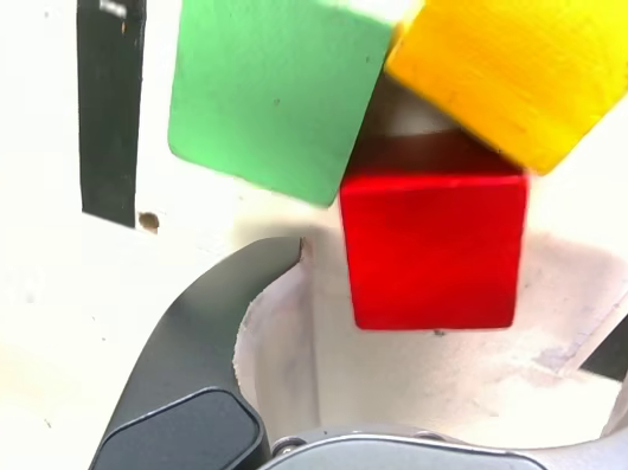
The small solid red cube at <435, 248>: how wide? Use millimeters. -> ~41 millimeters.
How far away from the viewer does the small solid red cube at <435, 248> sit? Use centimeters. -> ~10.7 centimeters.
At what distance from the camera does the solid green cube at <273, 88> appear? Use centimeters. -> ~9.3 centimeters.
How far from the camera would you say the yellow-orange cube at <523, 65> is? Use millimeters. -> ~82 millimeters.
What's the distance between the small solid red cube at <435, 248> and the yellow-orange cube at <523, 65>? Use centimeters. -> ~4.1 centimeters.
